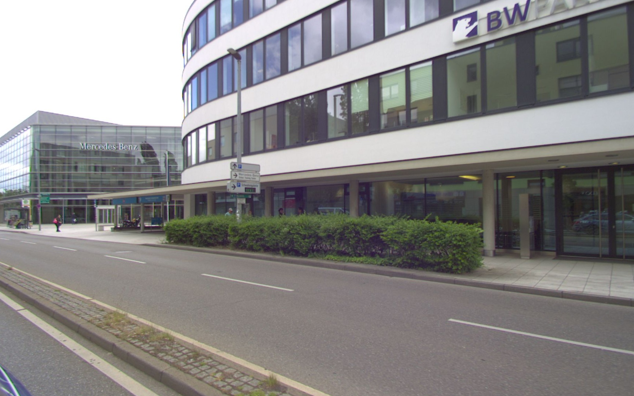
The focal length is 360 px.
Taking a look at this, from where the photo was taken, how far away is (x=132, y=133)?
61096mm

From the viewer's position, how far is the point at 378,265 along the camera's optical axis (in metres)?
10.7

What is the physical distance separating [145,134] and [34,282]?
194 feet

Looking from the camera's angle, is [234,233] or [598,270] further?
[234,233]

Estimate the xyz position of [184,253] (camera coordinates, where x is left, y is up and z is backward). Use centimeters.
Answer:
(570, -234, -1546)

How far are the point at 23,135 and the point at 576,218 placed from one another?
79.2 metres

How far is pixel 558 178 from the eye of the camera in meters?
12.4

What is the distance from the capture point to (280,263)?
1217 cm

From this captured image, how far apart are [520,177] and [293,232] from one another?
8.25 m

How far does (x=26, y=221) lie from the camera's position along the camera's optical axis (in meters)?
42.6

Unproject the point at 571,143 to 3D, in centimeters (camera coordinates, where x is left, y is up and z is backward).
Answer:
(-731, 151, -1086)

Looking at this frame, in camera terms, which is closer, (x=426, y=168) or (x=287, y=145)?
(x=426, y=168)

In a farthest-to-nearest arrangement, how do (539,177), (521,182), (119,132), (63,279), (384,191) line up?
(119,132) > (384,191) > (521,182) > (539,177) > (63,279)

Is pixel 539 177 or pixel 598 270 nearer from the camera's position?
pixel 598 270

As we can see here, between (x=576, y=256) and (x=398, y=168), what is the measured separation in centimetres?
626

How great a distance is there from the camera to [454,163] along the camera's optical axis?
11268mm

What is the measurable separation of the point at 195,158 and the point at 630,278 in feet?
71.4

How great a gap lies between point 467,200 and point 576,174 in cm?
2613

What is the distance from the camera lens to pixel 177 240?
55.2 ft

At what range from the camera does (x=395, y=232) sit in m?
10.1

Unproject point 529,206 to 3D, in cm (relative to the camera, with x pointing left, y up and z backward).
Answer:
(-656, -25, -1162)

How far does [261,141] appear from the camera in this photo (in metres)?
21.1

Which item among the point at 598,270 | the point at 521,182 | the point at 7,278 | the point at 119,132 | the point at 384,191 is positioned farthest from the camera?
the point at 119,132
